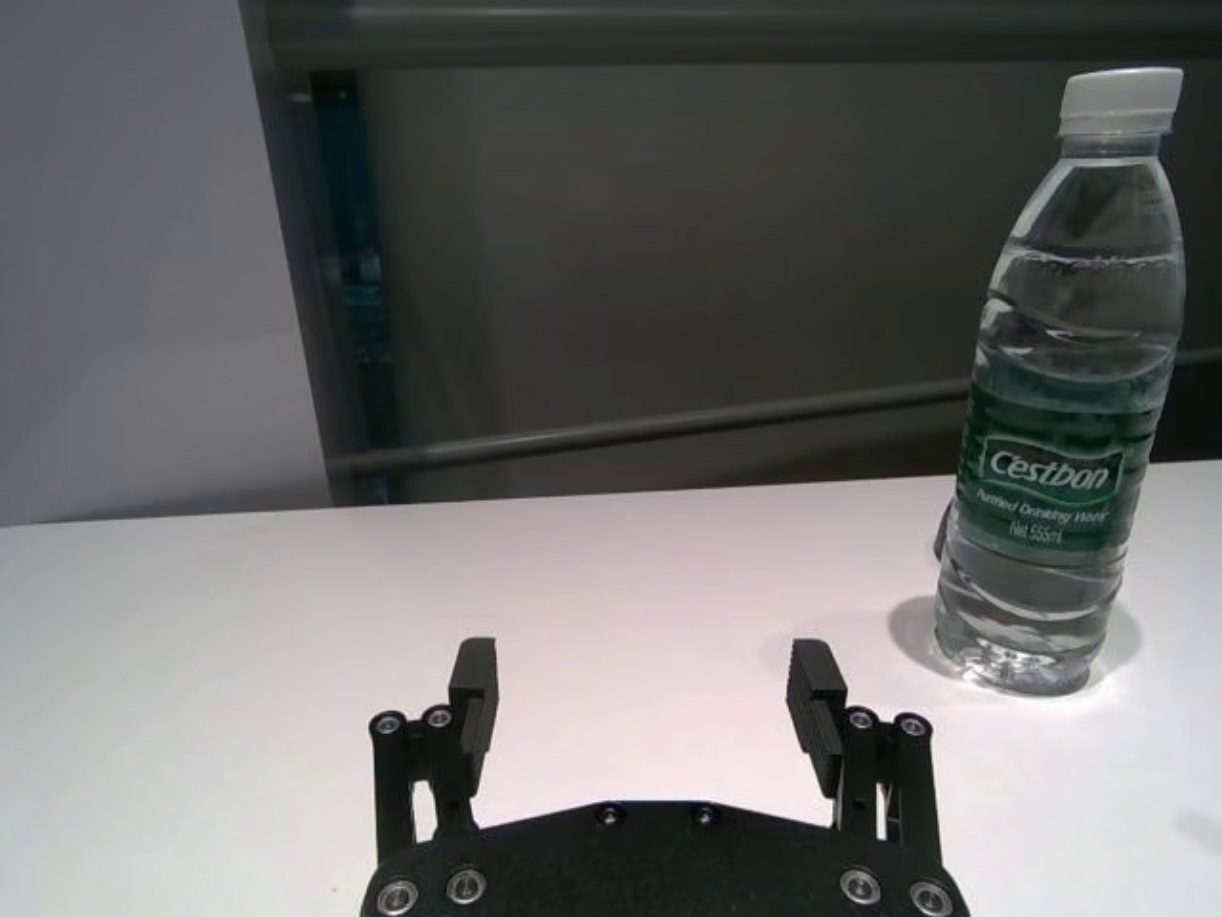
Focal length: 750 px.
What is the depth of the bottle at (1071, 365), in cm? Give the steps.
Real span ~ 21.1 cm
Endpoints: (1001, 689), (1136, 69)
Span in pixels = sqrt((1136 - 1001)**2 + (689 - 69)**2) = 635 px
Depth = focal length * real span / span in pixels = 750 * 21.1 / 635 = 24.9 cm
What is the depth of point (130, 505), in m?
0.44
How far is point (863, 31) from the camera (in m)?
0.62
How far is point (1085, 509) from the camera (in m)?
0.24
